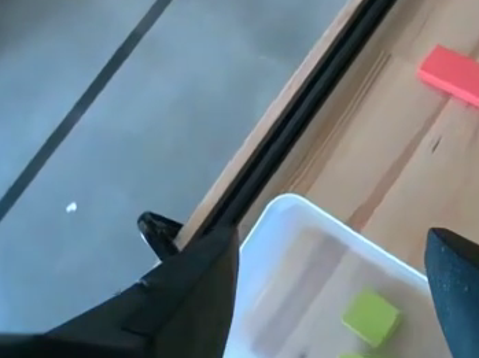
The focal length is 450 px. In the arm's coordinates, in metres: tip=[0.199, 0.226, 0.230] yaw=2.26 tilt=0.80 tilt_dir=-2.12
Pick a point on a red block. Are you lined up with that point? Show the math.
Red block: at (453, 73)
Spot straight below the gripper: (422, 320)
Offset right in the image ~ 0.048 m
Offset up in the image ~ 0.191 m
Image right, in the arm's axes = (cos(yaw), sin(yaw)) = (cos(2.26), sin(2.26)) = (-0.636, 0.772)
Image up, in the arm's axes = (-sin(yaw), cos(yaw)) = (-0.772, -0.636)
Move = offset right * image right + offset up * image up = 0.048 * (-0.636, 0.772) + 0.191 * (-0.772, -0.636) = (-0.178, -0.084) m
New position = tip + move = (0.199, 0.226) + (-0.178, -0.084) = (0.021, 0.142) m
Length of the move = sqrt((-0.178)**2 + (-0.084)**2) = 0.197 m
Lined up (within 0.02 m)? 0.197 >= 0.02, so no
